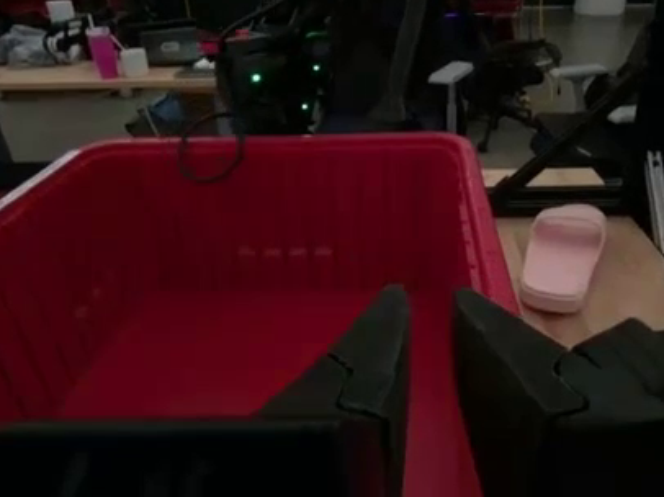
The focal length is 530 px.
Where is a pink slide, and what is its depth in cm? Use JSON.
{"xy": [566, 242], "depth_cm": 72.6}
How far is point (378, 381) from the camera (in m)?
0.07
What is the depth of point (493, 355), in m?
0.08
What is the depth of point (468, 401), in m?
0.09
